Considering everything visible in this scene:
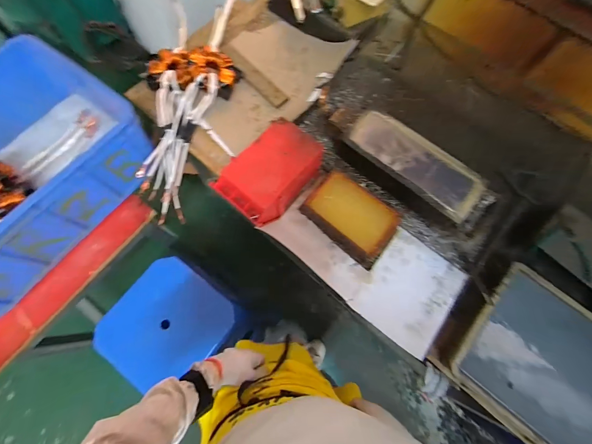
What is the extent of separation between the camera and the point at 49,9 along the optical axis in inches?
61.05

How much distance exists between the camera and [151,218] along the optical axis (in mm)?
779

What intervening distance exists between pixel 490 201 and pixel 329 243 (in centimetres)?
39.1

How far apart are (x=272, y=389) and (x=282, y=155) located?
0.468 m

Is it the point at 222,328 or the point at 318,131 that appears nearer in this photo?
the point at 222,328

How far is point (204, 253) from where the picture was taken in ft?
4.681

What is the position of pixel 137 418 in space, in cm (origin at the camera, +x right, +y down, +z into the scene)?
(-19.9, 24.6, 34.0)

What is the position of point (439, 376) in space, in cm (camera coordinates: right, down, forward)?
(60.4, 65.0, 114.6)

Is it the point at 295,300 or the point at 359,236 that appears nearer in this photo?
the point at 359,236

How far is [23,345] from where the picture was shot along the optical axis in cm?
67.7

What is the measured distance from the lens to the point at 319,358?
4.435ft

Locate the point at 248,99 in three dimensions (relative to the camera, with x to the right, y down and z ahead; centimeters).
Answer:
(-14.8, -38.0, 84.5)

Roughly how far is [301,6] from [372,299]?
0.904 meters

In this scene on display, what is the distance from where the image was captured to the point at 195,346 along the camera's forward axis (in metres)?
0.712

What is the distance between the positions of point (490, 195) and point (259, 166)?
55.9 cm

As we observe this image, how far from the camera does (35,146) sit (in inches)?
33.21

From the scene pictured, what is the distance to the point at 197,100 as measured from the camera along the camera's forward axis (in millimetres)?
790

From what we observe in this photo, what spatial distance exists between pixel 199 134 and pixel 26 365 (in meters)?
1.476

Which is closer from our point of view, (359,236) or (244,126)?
(359,236)

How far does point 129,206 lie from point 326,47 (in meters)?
0.775

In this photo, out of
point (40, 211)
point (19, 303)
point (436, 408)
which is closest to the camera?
point (40, 211)

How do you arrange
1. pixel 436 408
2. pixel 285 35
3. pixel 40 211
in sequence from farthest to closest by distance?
pixel 436 408 > pixel 285 35 > pixel 40 211

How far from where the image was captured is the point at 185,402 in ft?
1.289
